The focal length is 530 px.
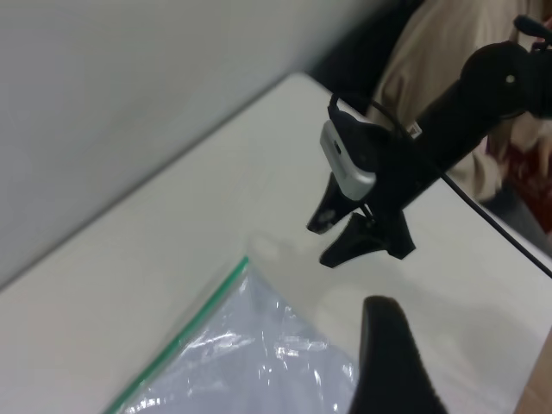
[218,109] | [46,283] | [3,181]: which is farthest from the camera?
[218,109]

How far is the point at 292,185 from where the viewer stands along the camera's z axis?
867 mm

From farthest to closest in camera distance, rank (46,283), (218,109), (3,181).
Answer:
(218,109) → (46,283) → (3,181)

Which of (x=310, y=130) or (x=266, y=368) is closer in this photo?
(x=266, y=368)

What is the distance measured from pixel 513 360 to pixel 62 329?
0.627 meters

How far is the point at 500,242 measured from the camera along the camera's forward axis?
0.914m

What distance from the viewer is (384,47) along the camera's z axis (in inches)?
46.32

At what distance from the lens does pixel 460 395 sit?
732mm

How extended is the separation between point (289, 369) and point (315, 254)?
0.185m

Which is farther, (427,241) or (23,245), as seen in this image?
(427,241)

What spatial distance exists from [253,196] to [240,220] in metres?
0.054

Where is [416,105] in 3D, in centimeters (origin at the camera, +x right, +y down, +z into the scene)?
(26.0, -20.9, 102.7)

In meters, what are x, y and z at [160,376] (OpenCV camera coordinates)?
(-0.147, 0.198, 0.644)

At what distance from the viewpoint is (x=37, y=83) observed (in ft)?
1.584

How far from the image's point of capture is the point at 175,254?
74.1 centimetres

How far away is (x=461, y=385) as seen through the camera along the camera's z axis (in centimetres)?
74.1

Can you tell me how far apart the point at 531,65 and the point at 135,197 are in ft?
1.829

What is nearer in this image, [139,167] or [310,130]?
[139,167]

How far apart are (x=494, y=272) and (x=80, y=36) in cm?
70.7

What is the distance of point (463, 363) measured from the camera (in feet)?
2.497

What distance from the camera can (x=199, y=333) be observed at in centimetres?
68.6

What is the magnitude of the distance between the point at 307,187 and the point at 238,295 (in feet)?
0.770

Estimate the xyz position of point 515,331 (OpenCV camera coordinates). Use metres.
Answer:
(0.357, 0.181, 0.816)
